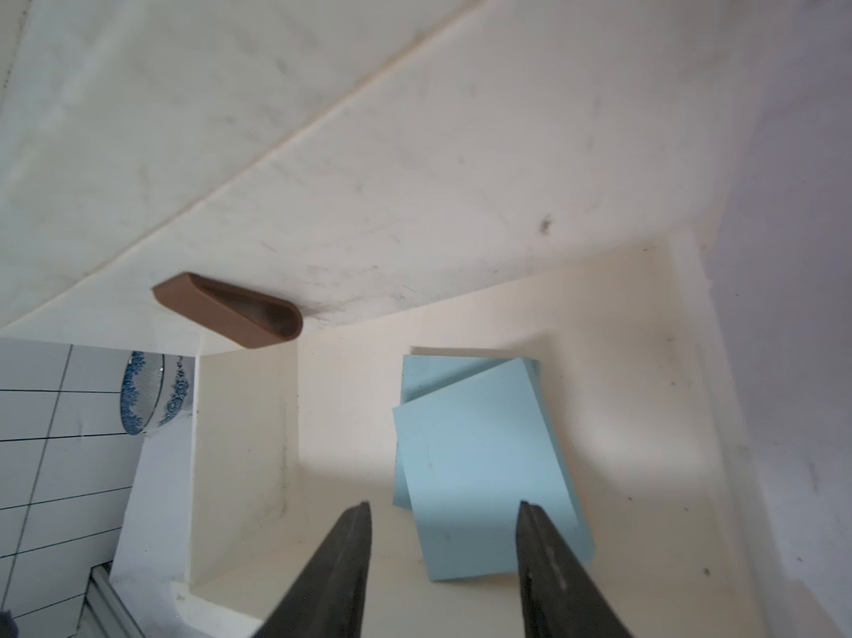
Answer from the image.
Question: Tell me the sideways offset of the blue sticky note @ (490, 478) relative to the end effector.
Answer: 2 cm right

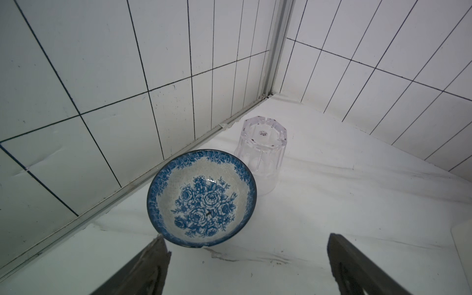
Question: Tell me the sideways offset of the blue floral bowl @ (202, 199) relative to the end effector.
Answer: 6 cm left

